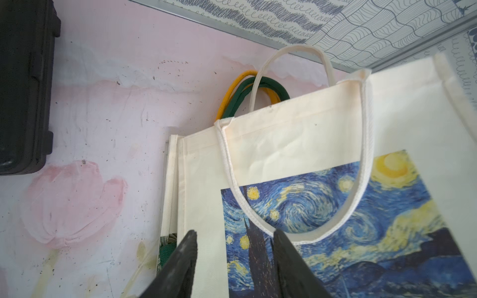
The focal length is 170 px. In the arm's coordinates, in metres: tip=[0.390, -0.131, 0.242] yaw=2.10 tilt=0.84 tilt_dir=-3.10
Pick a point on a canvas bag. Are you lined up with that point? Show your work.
Canvas bag: at (300, 137)
Where the gripper would land if lowered straight down: (178, 209)
Error right in the picture ≈ 0.112 m
Error up in the picture ≈ 0.084 m
Picture right, in the arm's axes = (cos(yaw), sin(yaw)) = (cos(2.10), sin(2.10)) = (-0.505, 0.863)
Picture up, in the arm's axes = (-sin(yaw), cos(yaw)) = (-0.863, -0.505)
Move = error right × picture right + error up × picture up = 0.112 × (-0.505, 0.863) + 0.084 × (-0.863, -0.505) = (-0.129, 0.054) m
Target = tip + move = (0.390, -0.131) + (-0.129, 0.054) = (0.261, -0.077) m
Length of the move = √((-0.129)² + 0.054²) = 0.140 m
Lined up (within 0.02 m)? 0.140 ≥ 0.02, so no
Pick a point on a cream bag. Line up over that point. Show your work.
Cream bag: at (378, 219)
Where the gripper would land if lowered straight down: (178, 209)
Error right in the picture ≈ 0.172 m
Error up in the picture ≈ -0.003 m
Picture right, in the arm's axes = (cos(yaw), sin(yaw)) = (cos(2.10), sin(2.10)) = (-0.505, 0.863)
Picture up, in the arm's axes = (-sin(yaw), cos(yaw)) = (-0.863, -0.505)
Move = error right × picture right + error up × picture up = 0.172 × (-0.505, 0.863) + (-0.003) × (-0.863, -0.505) = (-0.084, 0.150) m
Target = tip + move = (0.390, -0.131) + (-0.084, 0.150) = (0.306, 0.019) m
Length of the move = √((-0.084)² + 0.150²) = 0.172 m
Lined up before the move (within 0.02 m)? 0.172 ≥ 0.02, so no
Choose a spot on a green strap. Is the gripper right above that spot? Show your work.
Green strap: at (269, 83)
Where the gripper would land if lowered straight down: (178, 209)
Error right in the picture ≈ 0.171 m
Error up in the picture ≈ 0.242 m
Picture right, in the arm's axes = (cos(yaw), sin(yaw)) = (cos(2.10), sin(2.10)) = (-0.505, 0.863)
Picture up, in the arm's axes = (-sin(yaw), cos(yaw)) = (-0.863, -0.505)
Move = error right × picture right + error up × picture up = 0.171 × (-0.505, 0.863) + 0.242 × (-0.863, -0.505) = (-0.295, 0.025) m
Target = tip + move = (0.390, -0.131) + (-0.295, 0.025) = (0.095, -0.106) m
Length of the move = √((-0.295)² + 0.025²) = 0.296 m
Lined up (within 0.02 m)? 0.296 ≥ 0.02, so no
